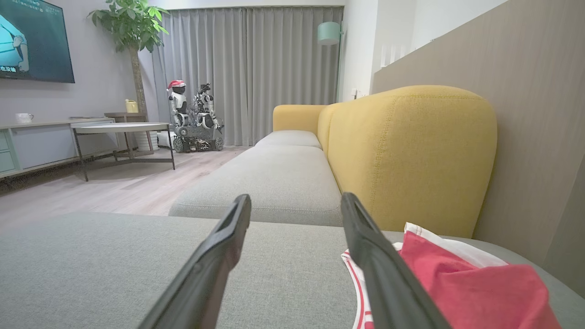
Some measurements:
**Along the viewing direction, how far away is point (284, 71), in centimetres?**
353

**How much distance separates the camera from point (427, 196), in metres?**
0.55

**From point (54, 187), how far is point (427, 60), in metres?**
2.70

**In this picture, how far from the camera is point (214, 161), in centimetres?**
272

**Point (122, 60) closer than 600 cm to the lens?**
yes

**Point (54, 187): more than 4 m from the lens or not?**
no

